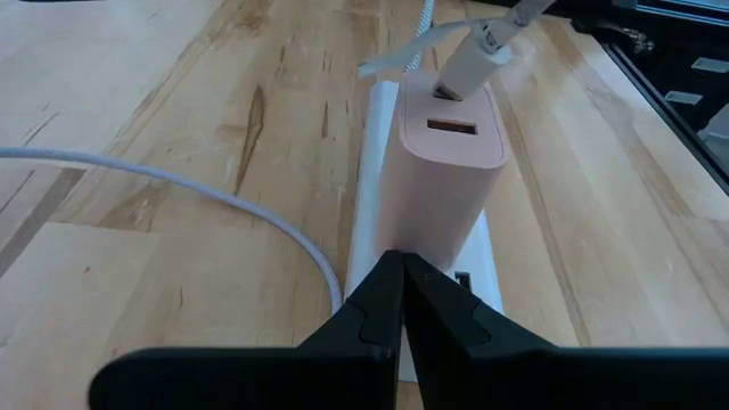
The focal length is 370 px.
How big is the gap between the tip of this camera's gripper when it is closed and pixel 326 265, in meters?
0.06

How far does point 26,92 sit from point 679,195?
1.312 feet

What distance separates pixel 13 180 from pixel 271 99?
13.7cm

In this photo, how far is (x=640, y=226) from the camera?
0.21 m

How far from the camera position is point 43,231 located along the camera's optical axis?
0.504ft

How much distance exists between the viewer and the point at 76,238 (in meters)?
0.15

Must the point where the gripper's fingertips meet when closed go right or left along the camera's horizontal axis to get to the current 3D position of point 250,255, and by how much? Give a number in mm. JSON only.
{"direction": "left", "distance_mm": 62}

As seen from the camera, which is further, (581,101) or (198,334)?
(581,101)

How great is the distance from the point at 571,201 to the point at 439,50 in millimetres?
185

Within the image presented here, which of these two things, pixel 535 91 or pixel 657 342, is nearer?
pixel 657 342

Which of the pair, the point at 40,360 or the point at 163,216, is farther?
the point at 163,216

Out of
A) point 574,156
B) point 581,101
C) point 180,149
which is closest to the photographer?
point 180,149

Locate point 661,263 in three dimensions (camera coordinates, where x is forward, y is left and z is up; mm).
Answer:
(193, -155, -30)

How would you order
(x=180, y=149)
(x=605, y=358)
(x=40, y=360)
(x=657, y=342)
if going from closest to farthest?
(x=605, y=358) < (x=40, y=360) < (x=657, y=342) < (x=180, y=149)

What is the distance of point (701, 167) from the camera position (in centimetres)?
25.8

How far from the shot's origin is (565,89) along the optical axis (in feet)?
1.02

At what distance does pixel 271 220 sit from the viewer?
0.17 m

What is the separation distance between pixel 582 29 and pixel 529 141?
25.4 cm

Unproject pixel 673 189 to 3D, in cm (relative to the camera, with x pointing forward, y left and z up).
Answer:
(23.7, -19.9, 1.2)

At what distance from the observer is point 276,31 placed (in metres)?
0.30

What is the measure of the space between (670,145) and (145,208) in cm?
34.8

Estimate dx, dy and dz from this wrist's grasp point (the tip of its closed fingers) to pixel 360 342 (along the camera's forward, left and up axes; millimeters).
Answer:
(-51, 11, -2)

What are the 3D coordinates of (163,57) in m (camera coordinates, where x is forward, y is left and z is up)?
(0.254, 0.142, 0.104)

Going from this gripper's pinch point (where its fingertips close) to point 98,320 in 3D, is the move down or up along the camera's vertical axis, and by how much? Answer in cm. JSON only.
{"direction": "down", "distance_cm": 2.3}

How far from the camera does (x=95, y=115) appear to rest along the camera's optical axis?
205 mm

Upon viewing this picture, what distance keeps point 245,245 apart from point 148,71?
6.28 inches

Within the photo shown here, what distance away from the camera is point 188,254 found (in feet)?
0.52
